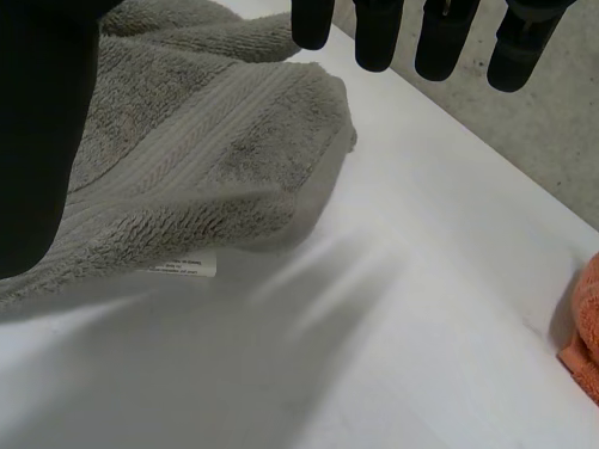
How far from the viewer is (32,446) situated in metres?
0.131

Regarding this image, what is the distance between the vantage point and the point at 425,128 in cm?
56.0

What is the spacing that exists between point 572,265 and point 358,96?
27.9 cm

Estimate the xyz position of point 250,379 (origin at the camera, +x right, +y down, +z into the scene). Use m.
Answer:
(-0.020, 0.062, 0.186)

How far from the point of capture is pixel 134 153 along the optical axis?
0.230 metres

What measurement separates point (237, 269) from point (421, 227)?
182mm

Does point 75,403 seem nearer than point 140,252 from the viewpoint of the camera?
Yes

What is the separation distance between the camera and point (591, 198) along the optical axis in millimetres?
636

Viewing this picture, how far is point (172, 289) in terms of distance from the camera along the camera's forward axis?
199mm

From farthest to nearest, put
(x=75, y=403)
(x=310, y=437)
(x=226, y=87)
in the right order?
(x=226, y=87) > (x=310, y=437) > (x=75, y=403)

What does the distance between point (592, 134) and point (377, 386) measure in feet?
1.827

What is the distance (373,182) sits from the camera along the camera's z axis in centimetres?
37.4

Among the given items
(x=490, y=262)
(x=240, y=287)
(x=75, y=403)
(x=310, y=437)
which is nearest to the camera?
(x=75, y=403)

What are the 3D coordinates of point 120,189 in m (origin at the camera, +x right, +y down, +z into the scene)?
(-0.081, -0.016, 0.212)

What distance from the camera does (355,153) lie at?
39.7 cm

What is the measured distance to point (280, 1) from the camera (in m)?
0.668

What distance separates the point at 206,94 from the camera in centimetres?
26.3

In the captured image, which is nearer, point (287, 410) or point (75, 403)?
point (75, 403)

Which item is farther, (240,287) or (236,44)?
(236,44)

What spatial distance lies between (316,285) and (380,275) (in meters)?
0.055

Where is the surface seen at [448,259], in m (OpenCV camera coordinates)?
(0.109, 0.026, 0.346)

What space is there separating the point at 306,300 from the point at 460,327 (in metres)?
0.111

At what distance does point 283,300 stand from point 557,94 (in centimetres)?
55.9
